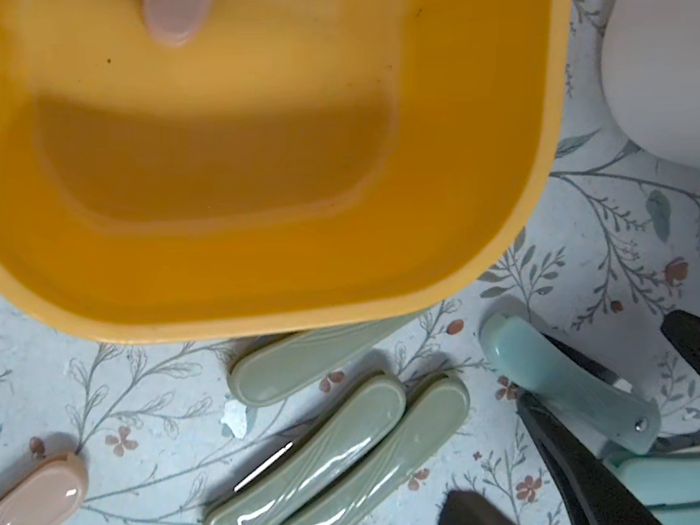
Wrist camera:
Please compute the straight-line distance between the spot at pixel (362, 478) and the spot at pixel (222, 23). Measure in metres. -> roughly 0.178 metres
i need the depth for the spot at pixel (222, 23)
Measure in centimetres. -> The depth is 17.8 centimetres.
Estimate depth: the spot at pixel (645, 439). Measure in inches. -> I'd estimate 11.3 inches.
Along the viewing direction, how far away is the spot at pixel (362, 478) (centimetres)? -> I'd estimate 24.2 centimetres.
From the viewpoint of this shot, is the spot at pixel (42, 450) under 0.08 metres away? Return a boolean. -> False
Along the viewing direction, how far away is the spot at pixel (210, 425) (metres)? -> The spot at pixel (210, 425) sits about 0.218 metres away.
